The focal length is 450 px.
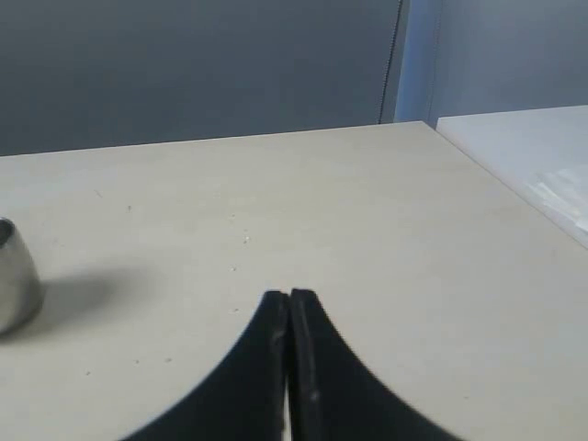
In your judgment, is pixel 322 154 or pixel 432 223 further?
pixel 322 154

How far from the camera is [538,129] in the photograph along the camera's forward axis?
1.981ft

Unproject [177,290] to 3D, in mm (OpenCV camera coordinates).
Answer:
(-95, 73, 376)

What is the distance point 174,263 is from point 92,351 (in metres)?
0.101

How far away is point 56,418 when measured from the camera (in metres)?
0.285

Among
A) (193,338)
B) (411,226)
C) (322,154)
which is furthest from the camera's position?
(322,154)

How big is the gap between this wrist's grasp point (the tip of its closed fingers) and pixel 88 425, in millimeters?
228

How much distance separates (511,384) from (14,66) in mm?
794

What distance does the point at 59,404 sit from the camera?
0.293 m

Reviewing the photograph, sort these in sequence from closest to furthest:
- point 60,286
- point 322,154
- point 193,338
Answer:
1. point 193,338
2. point 60,286
3. point 322,154

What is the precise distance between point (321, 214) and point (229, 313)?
15.2 cm

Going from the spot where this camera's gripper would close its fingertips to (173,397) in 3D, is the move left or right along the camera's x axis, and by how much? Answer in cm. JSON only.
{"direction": "left", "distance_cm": 7.7}

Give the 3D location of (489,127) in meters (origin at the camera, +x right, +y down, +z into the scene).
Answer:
(0.264, -0.101, 0.614)

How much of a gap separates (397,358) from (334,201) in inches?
7.86

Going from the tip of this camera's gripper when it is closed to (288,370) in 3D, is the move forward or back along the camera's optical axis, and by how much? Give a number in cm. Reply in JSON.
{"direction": "back", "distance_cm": 2.7}

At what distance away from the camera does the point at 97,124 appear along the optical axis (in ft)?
2.639

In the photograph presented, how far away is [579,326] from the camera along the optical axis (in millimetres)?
331

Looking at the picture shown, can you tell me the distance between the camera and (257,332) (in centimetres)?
9.2

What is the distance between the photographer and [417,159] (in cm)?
54.9

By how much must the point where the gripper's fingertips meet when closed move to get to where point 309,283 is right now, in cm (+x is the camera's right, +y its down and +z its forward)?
(1.4, 3.6, 25.7)

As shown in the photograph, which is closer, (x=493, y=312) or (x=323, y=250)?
(x=493, y=312)

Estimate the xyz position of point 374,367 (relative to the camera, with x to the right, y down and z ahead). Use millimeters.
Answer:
(55, 112, 308)

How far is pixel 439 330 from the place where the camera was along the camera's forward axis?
0.333 m

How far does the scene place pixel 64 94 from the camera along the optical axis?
2.507ft

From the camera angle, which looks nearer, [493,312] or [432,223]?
[493,312]

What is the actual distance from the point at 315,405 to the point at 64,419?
0.281 m

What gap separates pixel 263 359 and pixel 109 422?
25.1cm
